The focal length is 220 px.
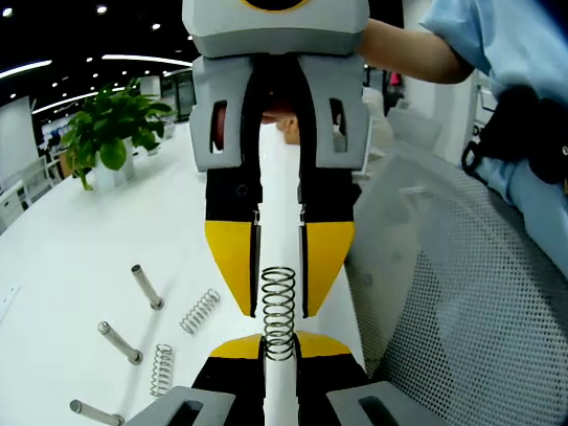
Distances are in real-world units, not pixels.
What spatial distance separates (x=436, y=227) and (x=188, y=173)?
56.5 cm

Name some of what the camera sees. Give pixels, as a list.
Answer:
- spring (277, 310)

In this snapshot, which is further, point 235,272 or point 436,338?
point 436,338

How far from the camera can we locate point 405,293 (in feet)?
0.634

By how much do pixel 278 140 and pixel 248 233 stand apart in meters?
0.811

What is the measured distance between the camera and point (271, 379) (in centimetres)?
14.7

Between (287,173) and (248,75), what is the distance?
17.43 inches

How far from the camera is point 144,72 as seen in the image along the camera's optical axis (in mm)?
4276

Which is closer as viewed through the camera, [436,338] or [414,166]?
[436,338]

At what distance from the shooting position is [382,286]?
22.3 centimetres

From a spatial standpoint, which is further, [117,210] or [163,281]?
[117,210]

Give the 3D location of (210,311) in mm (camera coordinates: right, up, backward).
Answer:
(-76, -101, -206)

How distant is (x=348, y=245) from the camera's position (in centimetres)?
9.2

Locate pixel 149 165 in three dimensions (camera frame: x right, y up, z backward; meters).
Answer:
(-0.458, 0.171, -0.650)

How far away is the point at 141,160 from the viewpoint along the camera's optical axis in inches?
28.68

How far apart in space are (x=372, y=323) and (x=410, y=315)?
45 millimetres

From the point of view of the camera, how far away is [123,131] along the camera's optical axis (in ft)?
1.427

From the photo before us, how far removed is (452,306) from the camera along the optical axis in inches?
5.39
